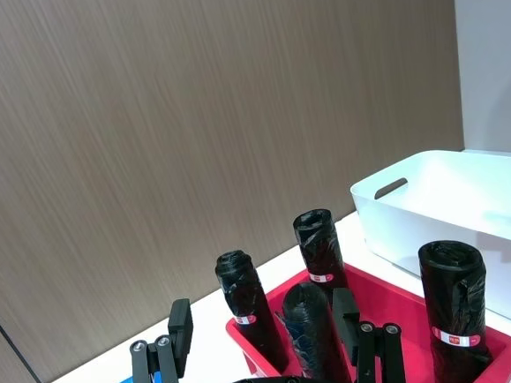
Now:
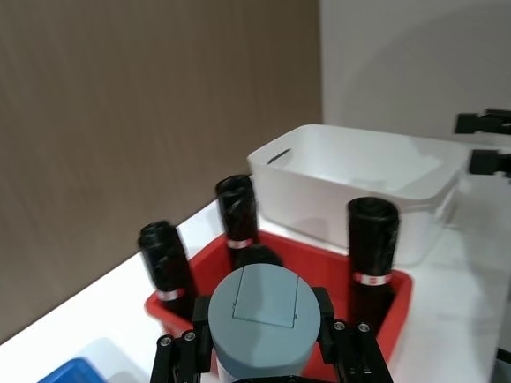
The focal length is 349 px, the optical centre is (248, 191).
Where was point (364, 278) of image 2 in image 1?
[443, 335]
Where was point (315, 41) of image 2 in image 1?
[448, 56]
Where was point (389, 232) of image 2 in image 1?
[465, 285]
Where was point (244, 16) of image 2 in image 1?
[354, 45]
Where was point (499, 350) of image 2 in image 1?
out of view
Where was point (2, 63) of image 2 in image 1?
[136, 118]
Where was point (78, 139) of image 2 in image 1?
[192, 174]
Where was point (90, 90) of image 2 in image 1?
[203, 132]
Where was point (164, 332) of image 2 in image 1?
[249, 354]
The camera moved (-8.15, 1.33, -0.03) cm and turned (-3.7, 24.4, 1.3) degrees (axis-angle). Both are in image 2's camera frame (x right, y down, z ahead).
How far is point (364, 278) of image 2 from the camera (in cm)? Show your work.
In image 1: (443, 335)
Lens distortion: small
Corrected for the turn = (443, 335) rotated by (3.7, -24.4, -1.3) degrees = (278, 291)
Shift in x = 278 − 364 = -86 px
Pixels from centre = 278 − 248 = 30 px
Depth = (focal length × move right − pixels from centre × move ahead) / shift = (349 × (-8.15) − 30 × (-0.03)) / (-86) = (-2844.35 − (-0.9)) / (-86) = -2843.45 / (-86) = 33.1 cm
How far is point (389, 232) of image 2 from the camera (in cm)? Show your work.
In image 1: (465, 285)
Lens distortion: small
Corrected for the turn = (465, 285) rotated by (3.7, -24.4, -1.3) degrees = (294, 247)
Shift in x = 294 − 389 = -95 px
Pixels from centre = 294 − 248 = 46 px
Depth = (focal length × move right − pixels from centre × move ahead) / shift = (349 × (-8.15) − 46 × (-0.03)) / (-95) = (-2844.35 − (-1.38)) / (-95) = -2842.97 / (-95) = 29.9 cm
